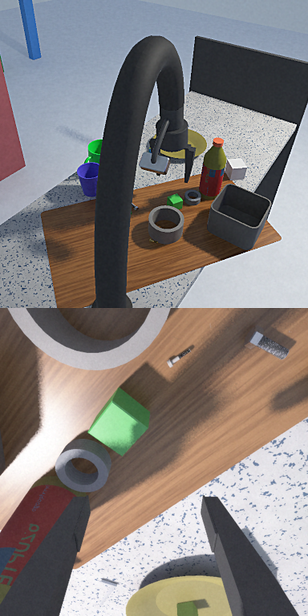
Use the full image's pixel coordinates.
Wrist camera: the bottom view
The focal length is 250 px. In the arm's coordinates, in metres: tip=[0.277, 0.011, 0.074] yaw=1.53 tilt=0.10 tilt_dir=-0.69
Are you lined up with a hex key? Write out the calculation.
Hex key: pixel (110, 591)
Spot straight below the gripper: (150, 447)
Offset right in the image ≈ -0.056 m
Offset up in the image ≈ -0.247 m
Image right, in the arm's axes = (cos(yaw), sin(yaw)) = (cos(1.53), sin(1.53)) = (0.041, 0.999)
Image up, in the arm's axes = (-sin(yaw), cos(yaw)) = (-0.999, 0.041)
Move = offset right · image right + offset up · image up = -0.056 · (0.041, 0.999) + (-0.247) · (-0.999, 0.041) = (0.244, -0.066) m
Target = tip + move = (0.277, 0.011) + (0.244, -0.066) = (0.521, -0.055) m
Length of the move = √(0.244² + (-0.066)²) = 0.253 m
Lined up (within 0.02 m)? 0.253 ≥ 0.02, so no
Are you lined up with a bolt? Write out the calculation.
Bolt: pixel (177, 358)
Spot straight below the gripper: (150, 447)
Offset right in the image ≈ 0.020 m
Offset up in the image ≈ 0.080 m
Image right, in the arm's axes = (cos(yaw), sin(yaw)) = (cos(1.53), sin(1.53)) = (0.041, 0.999)
Image up, in the arm's axes = (-sin(yaw), cos(yaw)) = (-0.999, 0.041)
Move = offset right · image right + offset up · image up = 0.020 · (0.041, 0.999) + 0.080 · (-0.999, 0.041) = (-0.079, 0.023) m
Target = tip + move = (0.277, 0.011) + (-0.079, 0.023) = (0.198, 0.034) m
Length of the move = √((-0.079)² + 0.023²) = 0.082 m
Lined up (within 0.02 m)? 0.082 ≥ 0.02, so no
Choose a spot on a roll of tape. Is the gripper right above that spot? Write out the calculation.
Roll of tape: pixel (78, 476)
Spot straight below the gripper: (150, 447)
Offset right in the image ≈ -0.071 m
Offset up in the image ≈ -0.033 m
Image right, in the arm's axes = (cos(yaw), sin(yaw)) = (cos(1.53), sin(1.53)) = (0.041, 0.999)
Image up, in the arm's axes = (-sin(yaw), cos(yaw)) = (-0.999, 0.041)
Move = offset right · image right + offset up · image up = -0.071 · (0.041, 0.999) + (-0.033) · (-0.999, 0.041) = (0.030, -0.072) m
Target = tip + move = (0.277, 0.011) + (0.030, -0.072) = (0.307, -0.061) m
Length of the move = √(0.030² + (-0.072)²) = 0.078 m
Lined up (within 0.02 m)? 0.078 ≥ 0.02, so no
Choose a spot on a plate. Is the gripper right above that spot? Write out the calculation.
Plate: pixel (180, 592)
Spot straight below the gripper: (150, 447)
Offset right in the image ≈ 0.048 m
Offset up in the image ≈ -0.240 m
Image right, in the arm's axes = (cos(yaw), sin(yaw)) = (cos(1.53), sin(1.53)) = (0.041, 0.999)
Image up, in the arm's axes = (-sin(yaw), cos(yaw)) = (-0.999, 0.041)
Move = offset right · image right + offset up · image up = 0.048 · (0.041, 0.999) + (-0.240) · (-0.999, 0.041) = (0.242, 0.038) m
Target = tip + move = (0.277, 0.011) + (0.242, 0.038) = (0.519, 0.049) m
Length of the move = √(0.242² + 0.038²) = 0.245 m
Lined up (within 0.02 m)? 0.245 ≥ 0.02, so no
